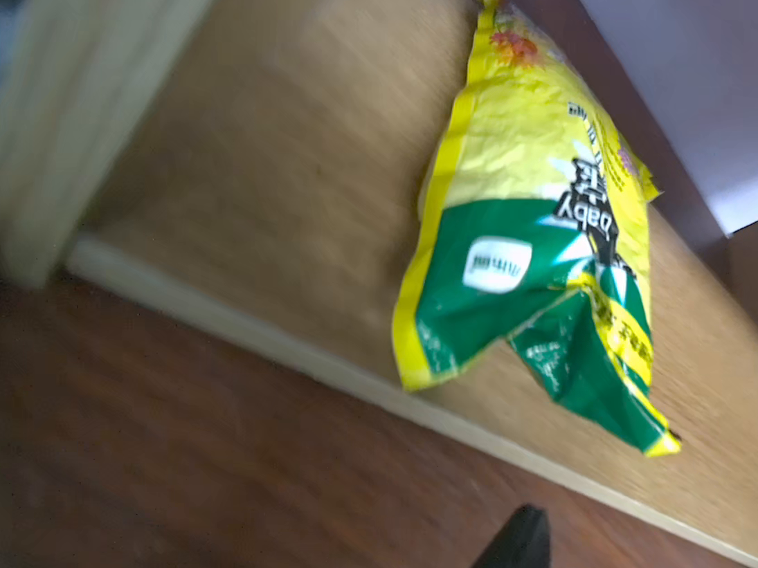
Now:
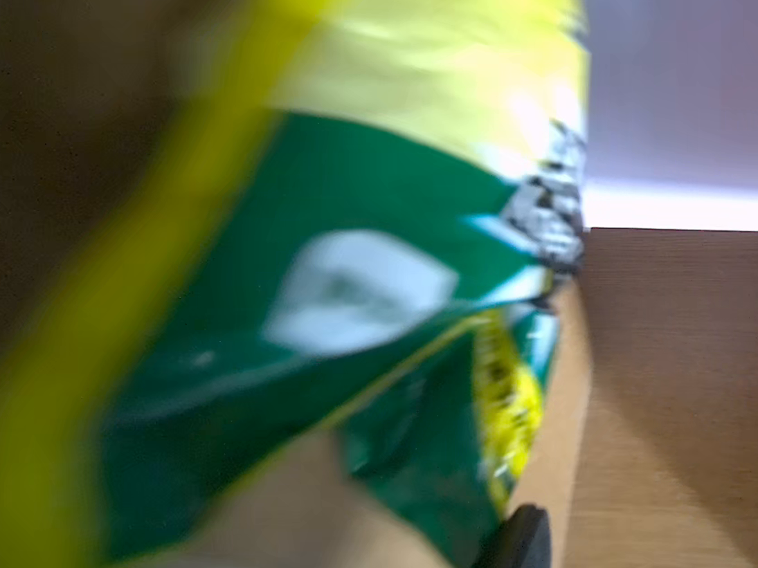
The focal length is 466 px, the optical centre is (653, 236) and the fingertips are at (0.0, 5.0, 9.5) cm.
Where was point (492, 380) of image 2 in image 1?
[602, 315]
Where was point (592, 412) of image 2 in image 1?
out of view
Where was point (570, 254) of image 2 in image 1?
[602, 224]
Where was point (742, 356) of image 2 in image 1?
out of view
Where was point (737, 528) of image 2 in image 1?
out of view
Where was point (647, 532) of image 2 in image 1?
out of view
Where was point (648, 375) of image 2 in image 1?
out of view
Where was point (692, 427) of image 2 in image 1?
out of view
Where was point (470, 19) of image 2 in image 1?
[514, 135]
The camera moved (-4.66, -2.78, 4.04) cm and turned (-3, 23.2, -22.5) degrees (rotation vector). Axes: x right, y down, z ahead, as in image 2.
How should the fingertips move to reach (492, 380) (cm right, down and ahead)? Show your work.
In image 1: (602, 315)
Lens distortion: small
Without the rotation = (602, 315) rotated by (3, -23.2, 22.5) degrees = (369, 231)
Shift in y = 231 - 380 = -149 px
Pixels from centre = 231 - 236 = -5 px
Depth = (focal length * move down - pixels from centre * move ahead) / shift = (466 * (-2.78) - (-5) * 4.04) / (-149) = (-1295.48 - (-20.2)) / (-149) = -1275.28 / (-149) = 8.6 cm
Right of the camera ≈ -3.0 cm
Down from the camera ≈ 2.5 cm
From the fingertips = (right, down, depth) - fingertips = (-3.0, 2.5, 8.6) - (0.0, 5.0, 9.5) = (-3.0, -2.5, -0.9) cm
Between the fingers? no
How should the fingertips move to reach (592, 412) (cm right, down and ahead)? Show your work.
In image 1: out of view, so can't triangulate
Depth ≈ 29.2 cm
Right of the camera ≈ -3.8 cm
Down from the camera ≈ 10.3 cm
From the fingertips = (right, down, depth) - fingertips = (-3.8, 10.3, 29.2) - (0.0, 5.0, 9.5) = (-3.8, 5.3, 19.7) cm
Between the fingers? no
